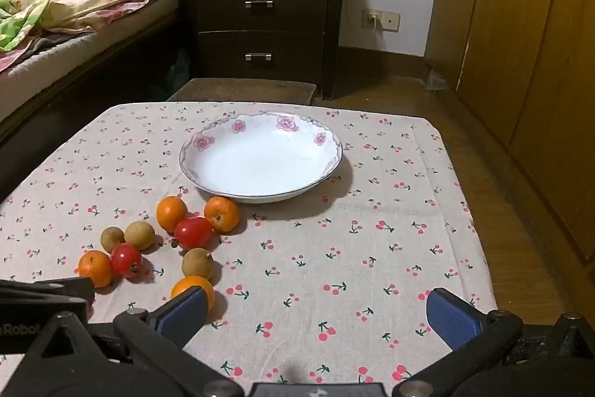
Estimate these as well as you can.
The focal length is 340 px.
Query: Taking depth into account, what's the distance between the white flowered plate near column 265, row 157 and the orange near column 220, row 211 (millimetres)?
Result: 125 mm
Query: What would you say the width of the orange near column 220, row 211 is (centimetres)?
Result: 3.5 cm
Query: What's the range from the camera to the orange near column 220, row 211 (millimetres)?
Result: 301 mm
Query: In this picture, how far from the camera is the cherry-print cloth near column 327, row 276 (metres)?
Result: 0.284 m
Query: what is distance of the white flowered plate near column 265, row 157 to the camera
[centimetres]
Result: 40.4 cm
